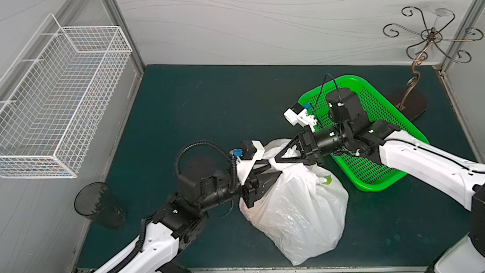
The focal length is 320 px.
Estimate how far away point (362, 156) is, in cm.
62.6
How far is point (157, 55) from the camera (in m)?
1.218
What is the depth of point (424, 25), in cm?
90.9
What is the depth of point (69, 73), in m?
0.779
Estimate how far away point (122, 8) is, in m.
1.057
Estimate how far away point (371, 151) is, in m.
0.619
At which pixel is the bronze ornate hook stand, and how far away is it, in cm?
(409, 101), 107.2 cm
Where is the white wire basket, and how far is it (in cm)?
(39, 119), 69.2 cm
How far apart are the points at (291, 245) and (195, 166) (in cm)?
32.4
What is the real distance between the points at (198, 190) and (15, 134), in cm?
39.1
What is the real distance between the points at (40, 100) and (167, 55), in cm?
55.5
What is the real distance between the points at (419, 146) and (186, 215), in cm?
44.6
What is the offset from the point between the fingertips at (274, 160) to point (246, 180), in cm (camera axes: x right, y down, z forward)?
-5.6, 2.8, -6.5
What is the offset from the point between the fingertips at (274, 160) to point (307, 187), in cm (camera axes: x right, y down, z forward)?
7.4, 5.1, -3.3
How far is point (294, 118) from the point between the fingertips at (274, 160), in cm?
10.7
